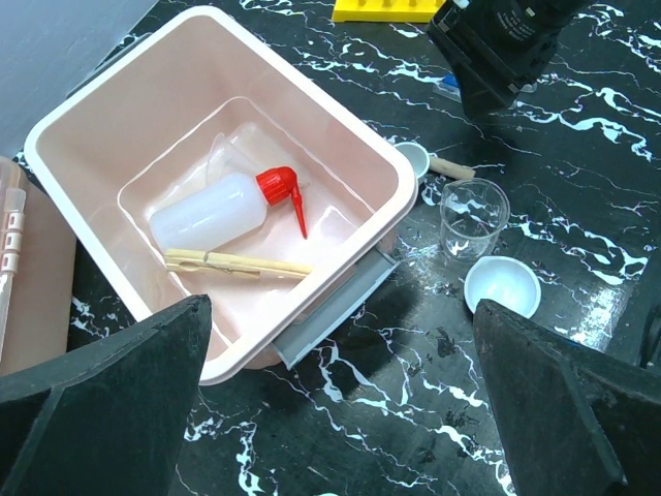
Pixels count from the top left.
**Could you tell me how far apart pixel [379, 150] and the pink tub at [52, 134] really are?**
0.290 metres.

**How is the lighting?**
The scene is brightly lit, with some glare on the shiny tabletop.

**Give me the range from the camera to pixel [362, 440].**
0.386 metres.

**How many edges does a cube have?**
12 edges

**Is the pink tub at [52, 134] out past 0.6 metres from the camera? Write 1 for yes and 0 for no.**
0

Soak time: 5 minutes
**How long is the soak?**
5 minutes

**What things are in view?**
A pink bin holding a red-capped squeeze bottle and a wooden stick-like tool, with a clear cup and small white dishes beside it.

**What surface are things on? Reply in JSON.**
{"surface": "black marble-patterned tabletop with white veins"}

